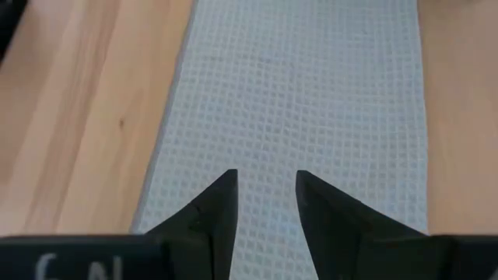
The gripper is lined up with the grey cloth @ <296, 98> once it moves 29 millimeters right and 15 millimeters up.
